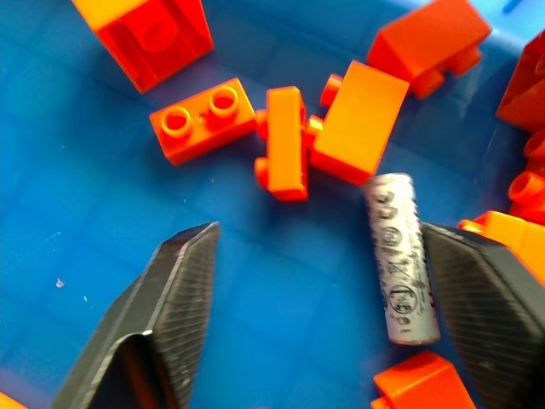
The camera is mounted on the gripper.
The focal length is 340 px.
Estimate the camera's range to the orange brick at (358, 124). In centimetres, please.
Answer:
Depth: 10.1 centimetres.
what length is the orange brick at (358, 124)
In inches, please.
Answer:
I make the orange brick at (358, 124) about 1.4 inches.
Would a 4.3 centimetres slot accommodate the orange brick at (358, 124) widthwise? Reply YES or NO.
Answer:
YES
